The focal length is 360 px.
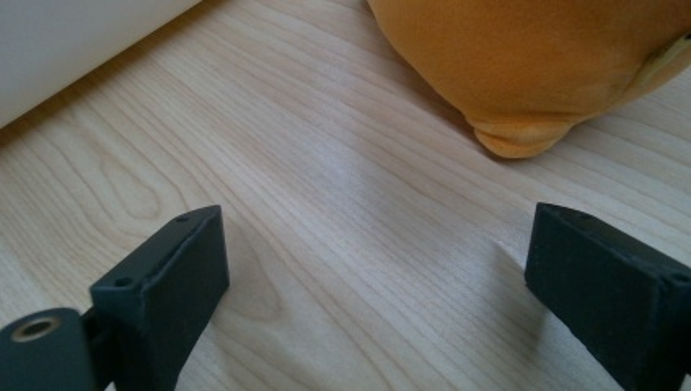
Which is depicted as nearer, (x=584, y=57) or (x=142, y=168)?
(x=584, y=57)

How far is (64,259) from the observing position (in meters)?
0.103

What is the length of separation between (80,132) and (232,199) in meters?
0.064

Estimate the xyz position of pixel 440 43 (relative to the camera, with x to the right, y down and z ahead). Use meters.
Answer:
(0.025, -0.040, 0.094)

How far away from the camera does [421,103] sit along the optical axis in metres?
0.131

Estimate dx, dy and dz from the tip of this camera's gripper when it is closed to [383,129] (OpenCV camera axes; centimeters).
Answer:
(0.5, -3.0, 1.3)

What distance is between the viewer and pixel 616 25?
7.2 centimetres

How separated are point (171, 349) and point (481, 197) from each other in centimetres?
9.3

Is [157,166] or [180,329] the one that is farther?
[157,166]

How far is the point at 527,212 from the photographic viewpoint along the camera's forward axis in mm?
110

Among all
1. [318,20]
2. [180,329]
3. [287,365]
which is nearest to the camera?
[180,329]

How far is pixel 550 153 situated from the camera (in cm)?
12.0

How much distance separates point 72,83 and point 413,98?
132 millimetres

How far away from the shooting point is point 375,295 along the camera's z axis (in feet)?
0.322

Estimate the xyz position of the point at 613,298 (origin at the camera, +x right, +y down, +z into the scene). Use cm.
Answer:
(4.6, 1.8, 6.0)

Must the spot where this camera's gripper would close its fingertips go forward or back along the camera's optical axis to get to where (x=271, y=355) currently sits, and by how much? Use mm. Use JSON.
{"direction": "back", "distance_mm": 22}

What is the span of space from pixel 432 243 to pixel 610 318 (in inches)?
1.92

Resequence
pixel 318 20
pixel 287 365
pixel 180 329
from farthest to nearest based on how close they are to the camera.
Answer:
pixel 318 20 → pixel 287 365 → pixel 180 329

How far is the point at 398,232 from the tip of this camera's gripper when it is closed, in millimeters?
10

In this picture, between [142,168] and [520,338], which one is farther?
[142,168]

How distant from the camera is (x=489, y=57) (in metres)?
0.088

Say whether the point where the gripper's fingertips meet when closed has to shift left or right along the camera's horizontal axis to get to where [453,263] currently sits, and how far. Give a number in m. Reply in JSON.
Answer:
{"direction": "right", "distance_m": 0.023}

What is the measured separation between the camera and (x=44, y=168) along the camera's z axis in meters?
0.118

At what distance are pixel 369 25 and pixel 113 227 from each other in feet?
0.410

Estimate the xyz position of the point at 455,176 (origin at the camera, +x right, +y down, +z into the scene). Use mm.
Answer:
(36, -6, 116)

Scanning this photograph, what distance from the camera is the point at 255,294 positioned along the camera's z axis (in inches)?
3.88

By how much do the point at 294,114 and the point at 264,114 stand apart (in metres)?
0.011
